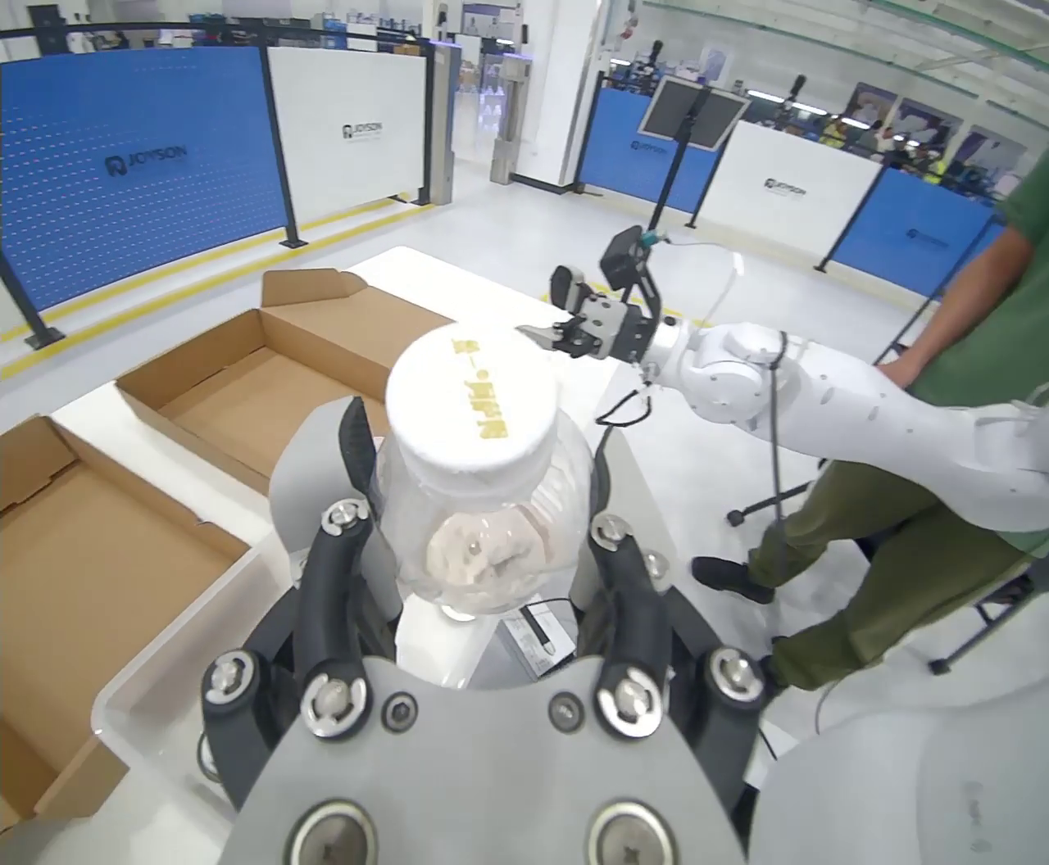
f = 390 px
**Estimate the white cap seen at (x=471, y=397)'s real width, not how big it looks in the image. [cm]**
It measures about 3.6 centimeters.

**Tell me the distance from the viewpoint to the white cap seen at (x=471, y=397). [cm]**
About 8.7 centimeters.

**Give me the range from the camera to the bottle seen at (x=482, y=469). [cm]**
It's about 8.0 centimeters away.

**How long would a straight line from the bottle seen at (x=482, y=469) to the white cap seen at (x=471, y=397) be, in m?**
It's about 0.017 meters.

